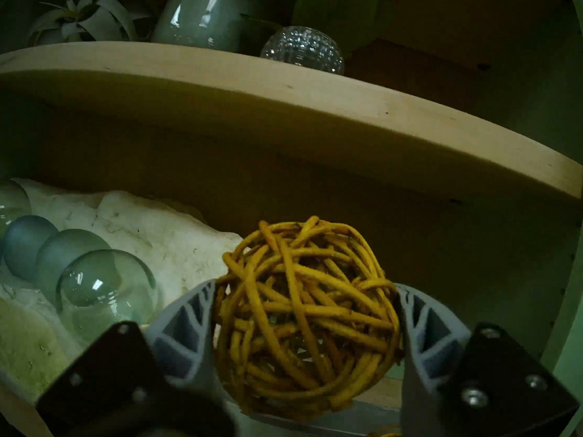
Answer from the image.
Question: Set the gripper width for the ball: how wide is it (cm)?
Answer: ~6.6cm.

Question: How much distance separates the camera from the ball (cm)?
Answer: ~8.2cm.

